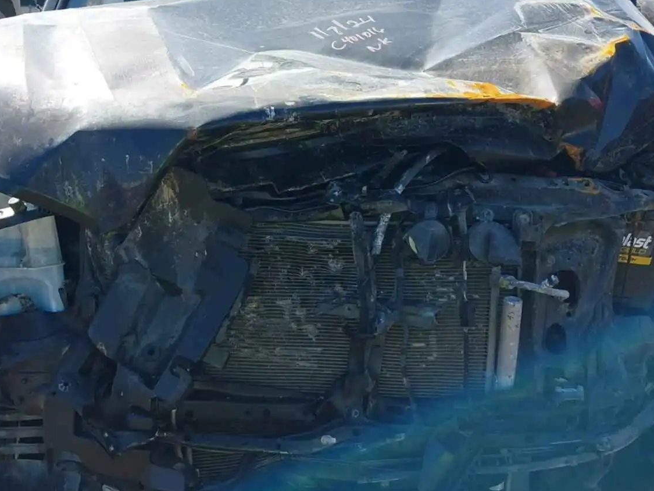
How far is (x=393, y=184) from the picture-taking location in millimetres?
2034

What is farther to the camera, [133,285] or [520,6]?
[520,6]

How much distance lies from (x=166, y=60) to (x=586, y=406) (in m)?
1.36

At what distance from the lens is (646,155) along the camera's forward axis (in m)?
2.32

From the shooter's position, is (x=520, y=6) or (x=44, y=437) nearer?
(x=44, y=437)

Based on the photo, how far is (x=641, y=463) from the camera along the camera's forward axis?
2.37 metres

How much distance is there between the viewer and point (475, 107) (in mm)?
2021

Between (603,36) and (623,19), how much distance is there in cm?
28

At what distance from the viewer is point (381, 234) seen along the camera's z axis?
1963 mm

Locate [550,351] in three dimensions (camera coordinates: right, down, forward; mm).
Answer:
(559, 263, 2150)

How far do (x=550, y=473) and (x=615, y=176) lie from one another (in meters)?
0.78

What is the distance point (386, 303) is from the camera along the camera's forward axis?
6.67 feet

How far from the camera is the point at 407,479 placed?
2.00 metres

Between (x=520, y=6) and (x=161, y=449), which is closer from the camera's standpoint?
(x=161, y=449)

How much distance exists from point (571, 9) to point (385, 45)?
0.64 metres

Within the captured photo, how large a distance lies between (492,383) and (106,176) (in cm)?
106

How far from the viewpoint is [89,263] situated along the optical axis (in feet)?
6.64

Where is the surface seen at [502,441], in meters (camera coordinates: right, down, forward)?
(0.41, 0.46, 2.01)

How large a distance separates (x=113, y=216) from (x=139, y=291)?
0.24 m

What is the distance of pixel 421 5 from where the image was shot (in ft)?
8.62

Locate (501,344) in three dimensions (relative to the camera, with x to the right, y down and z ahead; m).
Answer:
(0.42, 0.24, 2.08)
